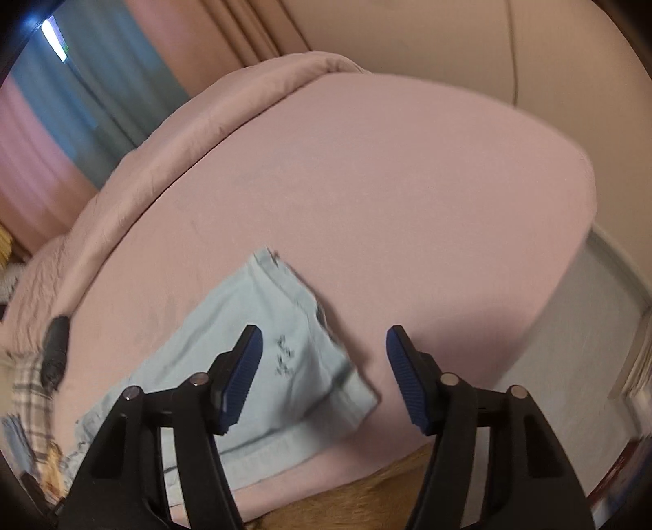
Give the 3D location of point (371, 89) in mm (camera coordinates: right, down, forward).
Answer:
(87, -352, 397)

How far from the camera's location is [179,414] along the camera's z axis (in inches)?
2.15

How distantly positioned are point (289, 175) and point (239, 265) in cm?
14.0

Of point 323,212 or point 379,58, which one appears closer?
point 323,212

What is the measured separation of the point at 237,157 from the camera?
43.4 centimetres

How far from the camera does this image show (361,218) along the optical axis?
0.227 metres

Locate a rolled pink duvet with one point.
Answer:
[163,143]

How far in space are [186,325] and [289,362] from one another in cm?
14.2

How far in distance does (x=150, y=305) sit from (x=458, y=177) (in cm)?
42.4

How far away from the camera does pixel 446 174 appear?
0.714 ft

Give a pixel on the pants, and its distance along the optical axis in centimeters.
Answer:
(299,380), 16.5 centimeters

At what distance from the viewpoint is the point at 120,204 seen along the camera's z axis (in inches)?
20.04

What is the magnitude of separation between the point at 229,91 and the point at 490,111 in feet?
2.311

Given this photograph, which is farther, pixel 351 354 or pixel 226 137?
pixel 226 137

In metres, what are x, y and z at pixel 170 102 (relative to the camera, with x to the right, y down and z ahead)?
(-0.843, -0.886, 0.929)

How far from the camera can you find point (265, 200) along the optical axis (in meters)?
0.303

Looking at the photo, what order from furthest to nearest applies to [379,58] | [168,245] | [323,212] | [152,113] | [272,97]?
1. [152,113]
2. [379,58]
3. [272,97]
4. [168,245]
5. [323,212]

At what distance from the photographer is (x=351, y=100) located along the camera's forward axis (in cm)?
38.8

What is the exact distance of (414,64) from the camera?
68.2 cm

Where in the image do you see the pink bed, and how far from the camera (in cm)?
[407, 203], 21.6 cm
